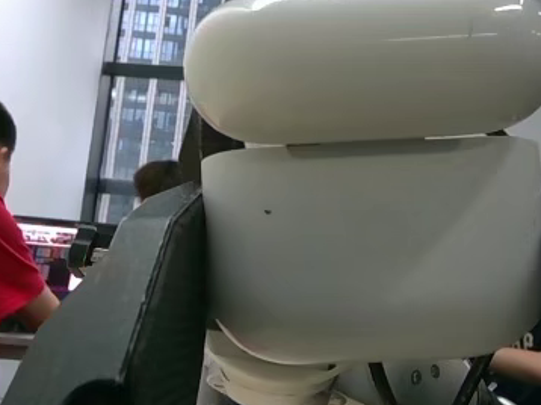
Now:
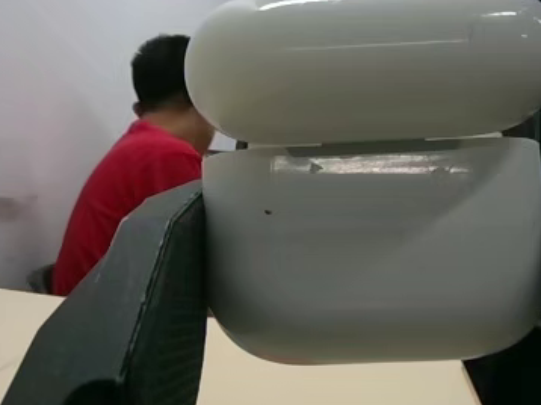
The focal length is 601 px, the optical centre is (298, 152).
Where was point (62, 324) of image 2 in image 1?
on the gripper
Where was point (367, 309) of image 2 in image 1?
moved
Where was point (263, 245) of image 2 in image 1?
moved
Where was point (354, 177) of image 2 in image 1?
moved
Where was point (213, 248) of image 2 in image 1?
on the gripper
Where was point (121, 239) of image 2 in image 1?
on the gripper
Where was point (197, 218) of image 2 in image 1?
on the gripper
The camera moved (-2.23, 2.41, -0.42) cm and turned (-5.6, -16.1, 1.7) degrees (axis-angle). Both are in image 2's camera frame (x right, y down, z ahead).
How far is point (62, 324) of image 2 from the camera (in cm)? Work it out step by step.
Match in image 1: it moves with the camera, so can't triangulate
Estimated depth ≈ 6.5 cm
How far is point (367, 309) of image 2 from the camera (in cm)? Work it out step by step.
Match in image 1: it moved, so can't triangulate
Estimated depth ≈ 8.5 cm
